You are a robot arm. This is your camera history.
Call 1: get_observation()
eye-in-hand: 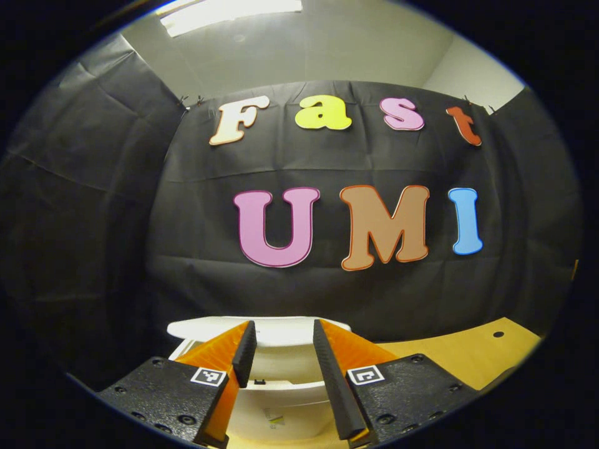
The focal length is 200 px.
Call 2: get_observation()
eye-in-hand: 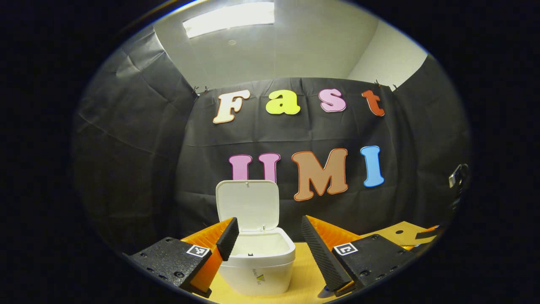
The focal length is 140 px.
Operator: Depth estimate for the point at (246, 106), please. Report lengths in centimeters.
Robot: 87.8
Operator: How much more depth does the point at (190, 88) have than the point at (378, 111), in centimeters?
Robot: 16.2
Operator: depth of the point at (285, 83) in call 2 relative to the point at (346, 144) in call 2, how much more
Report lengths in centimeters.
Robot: 21.8
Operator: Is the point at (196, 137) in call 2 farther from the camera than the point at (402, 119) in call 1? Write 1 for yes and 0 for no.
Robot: 1
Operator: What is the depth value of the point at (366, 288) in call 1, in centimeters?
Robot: 60.7
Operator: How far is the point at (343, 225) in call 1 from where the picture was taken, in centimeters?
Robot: 61.9
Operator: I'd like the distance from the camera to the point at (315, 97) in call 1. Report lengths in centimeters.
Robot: 71.7
